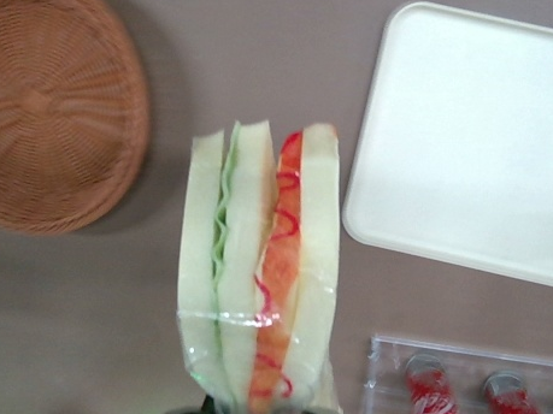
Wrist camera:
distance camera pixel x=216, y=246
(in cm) 12.5cm
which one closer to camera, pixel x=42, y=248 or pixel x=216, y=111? pixel x=216, y=111
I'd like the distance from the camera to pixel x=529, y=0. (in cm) 44.4cm
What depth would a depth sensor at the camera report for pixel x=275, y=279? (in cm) 12.0cm
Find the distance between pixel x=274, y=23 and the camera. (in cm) 49.9cm
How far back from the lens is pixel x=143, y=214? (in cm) 58.4cm
